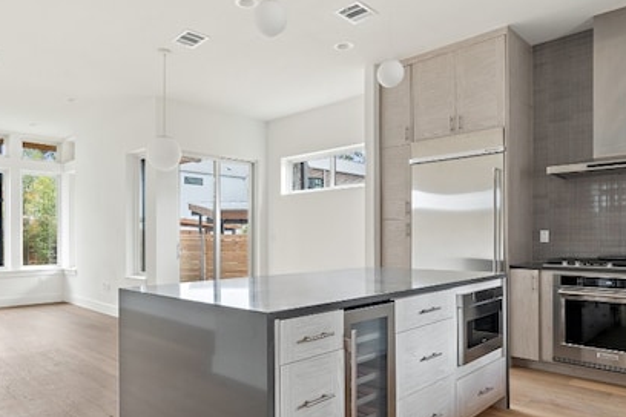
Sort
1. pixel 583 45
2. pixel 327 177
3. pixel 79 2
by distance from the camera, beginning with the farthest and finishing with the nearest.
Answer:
pixel 327 177
pixel 583 45
pixel 79 2

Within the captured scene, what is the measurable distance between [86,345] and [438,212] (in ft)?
12.5

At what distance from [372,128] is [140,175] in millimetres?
3376

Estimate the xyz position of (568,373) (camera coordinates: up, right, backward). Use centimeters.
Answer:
(-136, 206, -384)

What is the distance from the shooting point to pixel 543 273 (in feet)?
12.7

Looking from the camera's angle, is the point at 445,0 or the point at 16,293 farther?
the point at 16,293

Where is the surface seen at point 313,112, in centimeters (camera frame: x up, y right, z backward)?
(135, -2, -667)

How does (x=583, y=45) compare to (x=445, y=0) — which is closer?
(x=445, y=0)

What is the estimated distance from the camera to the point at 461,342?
257cm

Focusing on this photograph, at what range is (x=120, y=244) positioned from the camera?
20.3ft

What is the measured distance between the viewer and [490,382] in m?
2.89

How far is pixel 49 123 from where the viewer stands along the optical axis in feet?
22.9

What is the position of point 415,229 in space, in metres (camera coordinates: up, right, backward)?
(-0.21, 0.97, -4.54)

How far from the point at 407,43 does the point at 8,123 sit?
6080 mm

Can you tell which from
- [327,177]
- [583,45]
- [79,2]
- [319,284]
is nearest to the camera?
[319,284]

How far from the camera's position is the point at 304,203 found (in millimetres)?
6655

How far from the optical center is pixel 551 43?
15.0ft

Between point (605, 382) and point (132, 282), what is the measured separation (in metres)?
5.41

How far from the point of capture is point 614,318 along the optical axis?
142 inches

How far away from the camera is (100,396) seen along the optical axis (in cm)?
308

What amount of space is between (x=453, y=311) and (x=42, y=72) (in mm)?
4875

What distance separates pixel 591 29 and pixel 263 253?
4812mm

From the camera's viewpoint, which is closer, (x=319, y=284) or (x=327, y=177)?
(x=319, y=284)
